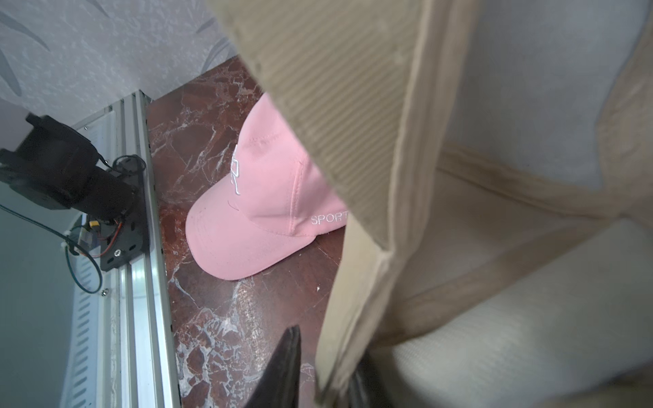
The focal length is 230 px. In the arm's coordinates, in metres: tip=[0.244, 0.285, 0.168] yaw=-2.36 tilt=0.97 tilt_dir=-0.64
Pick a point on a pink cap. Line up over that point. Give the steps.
Pink cap: at (261, 197)
Spot straight below the gripper: (320, 336)
Gap right in the picture ≈ -0.081 m
Gap up in the picture ≈ 0.118 m
Picture right, in the arm's axes = (cos(yaw), sin(yaw)) = (cos(-2.36), sin(-2.36)) = (-0.710, -0.704)
Picture up, in the arm's axes = (-sin(yaw), cos(yaw)) = (0.704, -0.710)
Move = gap right * picture right + gap up * picture up = -0.081 * (-0.710, -0.704) + 0.118 * (0.704, -0.710) = (0.141, -0.027) m
Goal = tip + move = (0.244, 0.285) + (0.141, -0.027) = (0.385, 0.258) m
Length of the move = sqrt(0.141^2 + (-0.027)^2) = 0.144 m
Lined up before moving (within 0.02 m)? 0.144 >= 0.02, so no
